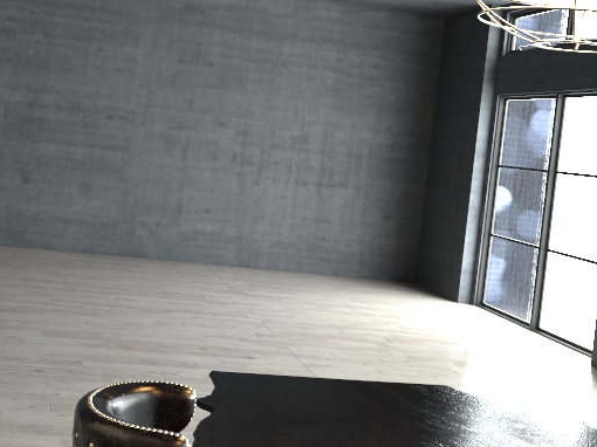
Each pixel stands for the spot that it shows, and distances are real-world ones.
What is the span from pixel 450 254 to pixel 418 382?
5552 mm

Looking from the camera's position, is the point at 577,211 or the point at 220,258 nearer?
the point at 577,211

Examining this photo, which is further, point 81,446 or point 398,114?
point 398,114

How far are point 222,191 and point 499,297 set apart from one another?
397 cm

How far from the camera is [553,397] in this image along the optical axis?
839 cm

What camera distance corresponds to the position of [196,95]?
13980 millimetres

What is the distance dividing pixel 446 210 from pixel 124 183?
4333 millimetres

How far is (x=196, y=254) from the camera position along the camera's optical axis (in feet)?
46.6

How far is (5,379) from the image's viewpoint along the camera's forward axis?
270 inches

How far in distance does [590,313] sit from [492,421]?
24.9 feet

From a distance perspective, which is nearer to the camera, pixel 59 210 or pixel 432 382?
pixel 432 382

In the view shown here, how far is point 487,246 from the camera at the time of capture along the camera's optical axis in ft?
43.4

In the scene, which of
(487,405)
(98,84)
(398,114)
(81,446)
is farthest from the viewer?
(398,114)

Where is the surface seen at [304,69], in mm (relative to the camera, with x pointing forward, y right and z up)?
(14279, 89, 2133)

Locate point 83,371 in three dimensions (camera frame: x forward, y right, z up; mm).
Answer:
(7337, -1509, -1035)

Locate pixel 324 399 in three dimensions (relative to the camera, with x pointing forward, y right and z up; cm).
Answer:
(347, 9, -58)

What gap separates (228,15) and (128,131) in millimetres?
2089

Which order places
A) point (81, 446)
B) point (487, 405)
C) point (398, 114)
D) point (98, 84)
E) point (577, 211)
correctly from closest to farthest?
point (81, 446) → point (487, 405) → point (577, 211) → point (98, 84) → point (398, 114)

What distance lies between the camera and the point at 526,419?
3.54 m

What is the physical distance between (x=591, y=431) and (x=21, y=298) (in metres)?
7.34

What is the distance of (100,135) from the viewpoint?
1375 cm

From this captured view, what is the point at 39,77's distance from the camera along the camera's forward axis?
13.5 metres

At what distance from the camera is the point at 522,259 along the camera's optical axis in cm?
1226
